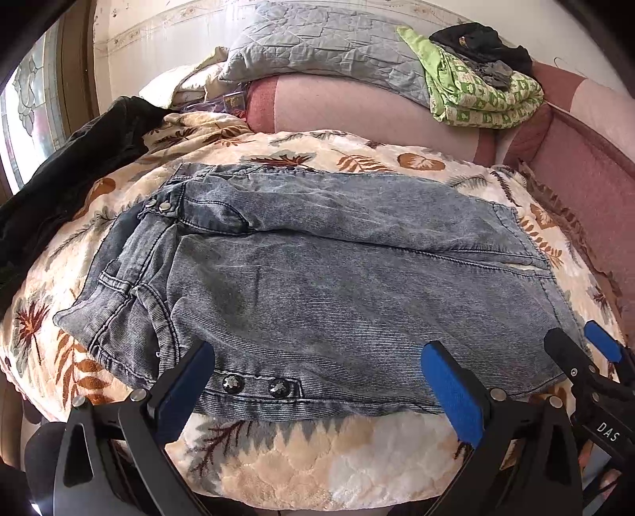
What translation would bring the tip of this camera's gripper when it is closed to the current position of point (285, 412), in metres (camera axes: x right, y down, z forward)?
(-0.020, 0.057, 0.009)

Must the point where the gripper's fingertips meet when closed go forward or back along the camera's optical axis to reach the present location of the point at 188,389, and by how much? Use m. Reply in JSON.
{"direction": "back", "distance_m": 0.051}

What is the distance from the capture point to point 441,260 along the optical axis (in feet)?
0.849

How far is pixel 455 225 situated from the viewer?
11.27 inches

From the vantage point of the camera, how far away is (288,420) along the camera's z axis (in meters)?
0.140

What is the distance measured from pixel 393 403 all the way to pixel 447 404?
7.1cm

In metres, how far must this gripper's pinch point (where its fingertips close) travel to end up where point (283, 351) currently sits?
0.048

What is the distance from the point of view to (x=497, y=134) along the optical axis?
55.8 cm

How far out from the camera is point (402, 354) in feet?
0.564

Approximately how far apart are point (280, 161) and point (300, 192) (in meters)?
0.172

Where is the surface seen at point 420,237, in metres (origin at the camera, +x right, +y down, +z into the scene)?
(0.119, -0.041, 0.260)

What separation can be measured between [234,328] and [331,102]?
63.8 cm

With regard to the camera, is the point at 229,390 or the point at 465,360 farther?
the point at 465,360

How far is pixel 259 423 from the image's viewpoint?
14.3 cm

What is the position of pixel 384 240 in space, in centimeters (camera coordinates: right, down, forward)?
(7.4, -3.6, 25.6)

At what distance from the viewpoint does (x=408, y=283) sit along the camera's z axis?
230 mm

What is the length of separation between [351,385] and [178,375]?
0.376ft

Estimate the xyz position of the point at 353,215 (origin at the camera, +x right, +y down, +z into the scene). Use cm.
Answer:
(4.2, -6.5, 26.8)

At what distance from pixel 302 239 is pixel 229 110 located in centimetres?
58.4

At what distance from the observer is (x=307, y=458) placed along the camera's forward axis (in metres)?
0.131

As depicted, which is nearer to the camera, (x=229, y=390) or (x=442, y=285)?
(x=229, y=390)

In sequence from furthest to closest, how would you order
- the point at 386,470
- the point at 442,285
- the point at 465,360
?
the point at 442,285 → the point at 465,360 → the point at 386,470

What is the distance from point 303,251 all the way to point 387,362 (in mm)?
140

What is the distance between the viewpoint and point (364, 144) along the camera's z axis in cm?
50.2

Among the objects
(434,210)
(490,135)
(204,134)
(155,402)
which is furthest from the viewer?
(490,135)

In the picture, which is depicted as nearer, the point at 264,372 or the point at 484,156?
the point at 264,372

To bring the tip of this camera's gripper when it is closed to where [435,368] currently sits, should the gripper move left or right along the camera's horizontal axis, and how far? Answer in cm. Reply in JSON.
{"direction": "right", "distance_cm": 5.4}
